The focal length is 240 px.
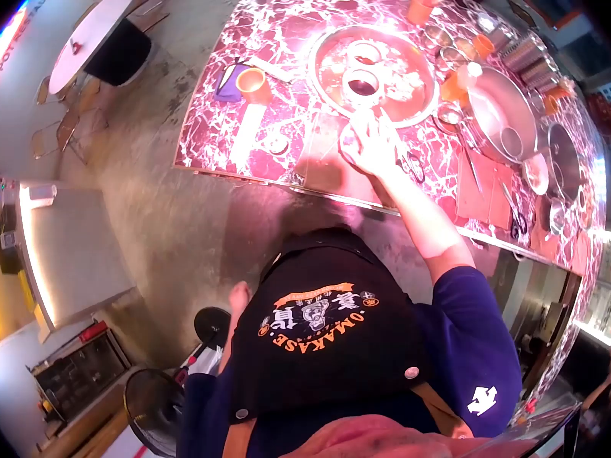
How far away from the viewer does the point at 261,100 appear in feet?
2.053

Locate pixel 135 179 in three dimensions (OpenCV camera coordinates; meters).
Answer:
(-1.427, -0.426, 1.556)

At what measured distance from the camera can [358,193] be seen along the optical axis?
647 millimetres

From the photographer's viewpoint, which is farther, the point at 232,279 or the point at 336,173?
the point at 232,279

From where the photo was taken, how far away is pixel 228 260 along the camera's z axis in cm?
151.7

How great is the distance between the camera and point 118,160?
1.579 m

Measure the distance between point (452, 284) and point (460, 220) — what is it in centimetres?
45.6

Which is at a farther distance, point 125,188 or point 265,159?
point 125,188

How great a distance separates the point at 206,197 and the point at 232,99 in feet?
3.259

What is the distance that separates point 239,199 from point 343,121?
1026 millimetres

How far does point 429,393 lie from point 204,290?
1652mm

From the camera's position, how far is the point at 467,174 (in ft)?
2.036

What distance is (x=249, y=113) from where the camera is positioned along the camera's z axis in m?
0.647

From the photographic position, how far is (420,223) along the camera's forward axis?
1.371 feet

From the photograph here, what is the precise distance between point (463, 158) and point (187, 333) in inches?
80.65

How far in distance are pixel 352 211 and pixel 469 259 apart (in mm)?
1115

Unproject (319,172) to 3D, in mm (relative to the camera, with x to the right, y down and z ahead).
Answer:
(41, -159, 648)

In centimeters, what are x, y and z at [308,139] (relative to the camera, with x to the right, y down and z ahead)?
(0.9, -26.0, 64.4)

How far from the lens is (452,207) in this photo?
63.0cm

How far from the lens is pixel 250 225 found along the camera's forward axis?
1476mm
